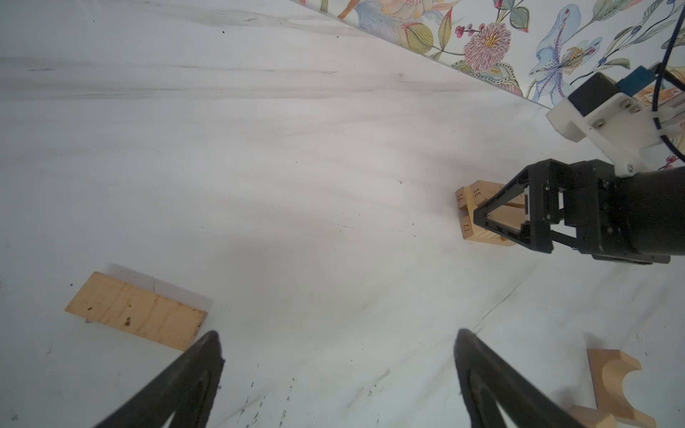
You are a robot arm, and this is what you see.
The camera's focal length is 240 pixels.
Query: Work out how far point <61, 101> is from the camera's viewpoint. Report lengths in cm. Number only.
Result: 21.2
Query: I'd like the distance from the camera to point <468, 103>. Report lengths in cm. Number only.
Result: 43.1
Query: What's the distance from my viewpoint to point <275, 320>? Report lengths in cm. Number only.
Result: 19.5
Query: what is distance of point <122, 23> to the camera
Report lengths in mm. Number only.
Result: 266
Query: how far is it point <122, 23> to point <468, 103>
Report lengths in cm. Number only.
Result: 50.0
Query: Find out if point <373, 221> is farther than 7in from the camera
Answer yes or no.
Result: Yes.
